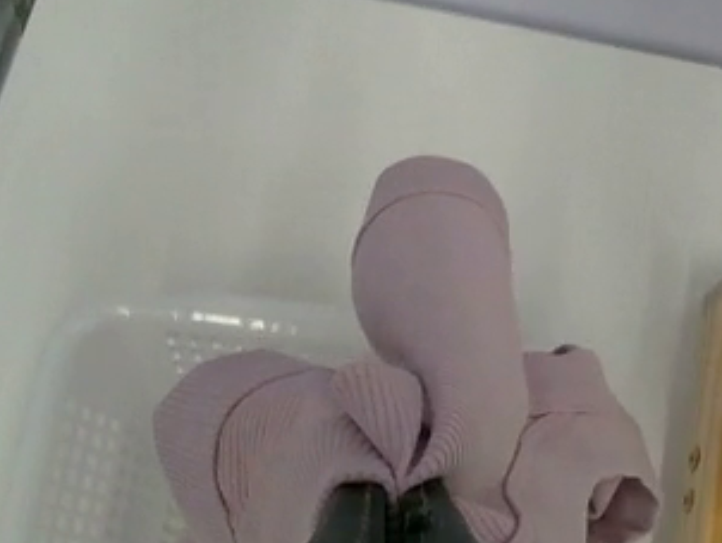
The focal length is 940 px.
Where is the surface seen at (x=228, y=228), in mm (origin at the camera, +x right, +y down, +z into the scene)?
(-79, -25, 569)

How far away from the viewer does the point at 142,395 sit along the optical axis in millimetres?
482

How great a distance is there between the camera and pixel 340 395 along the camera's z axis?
0.143 meters

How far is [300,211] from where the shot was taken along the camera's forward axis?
1.881 ft

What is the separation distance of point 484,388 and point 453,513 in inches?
1.28

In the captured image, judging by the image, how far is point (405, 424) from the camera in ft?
0.451

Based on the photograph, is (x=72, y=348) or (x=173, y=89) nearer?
(x=72, y=348)

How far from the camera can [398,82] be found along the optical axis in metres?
0.606

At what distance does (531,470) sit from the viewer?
147 millimetres

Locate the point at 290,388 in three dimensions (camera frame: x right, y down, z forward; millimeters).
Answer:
(-11, 19, 152)

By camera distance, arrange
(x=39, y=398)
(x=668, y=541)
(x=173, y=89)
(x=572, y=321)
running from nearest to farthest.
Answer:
1. (x=39, y=398)
2. (x=668, y=541)
3. (x=572, y=321)
4. (x=173, y=89)

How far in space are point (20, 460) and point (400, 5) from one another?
377mm

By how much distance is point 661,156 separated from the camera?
0.587 meters

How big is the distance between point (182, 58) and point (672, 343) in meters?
0.352

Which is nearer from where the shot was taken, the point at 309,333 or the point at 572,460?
the point at 572,460

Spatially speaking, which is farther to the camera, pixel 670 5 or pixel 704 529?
pixel 670 5

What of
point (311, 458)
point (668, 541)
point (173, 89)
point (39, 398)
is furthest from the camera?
point (173, 89)

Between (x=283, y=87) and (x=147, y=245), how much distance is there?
0.133 m

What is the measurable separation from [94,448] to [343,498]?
361 millimetres

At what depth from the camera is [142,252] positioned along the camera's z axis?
0.564 meters

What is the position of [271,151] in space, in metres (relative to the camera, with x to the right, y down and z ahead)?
(-0.054, -0.072, 0.588)

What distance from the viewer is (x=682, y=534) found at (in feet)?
1.567

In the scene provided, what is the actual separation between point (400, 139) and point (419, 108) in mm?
25
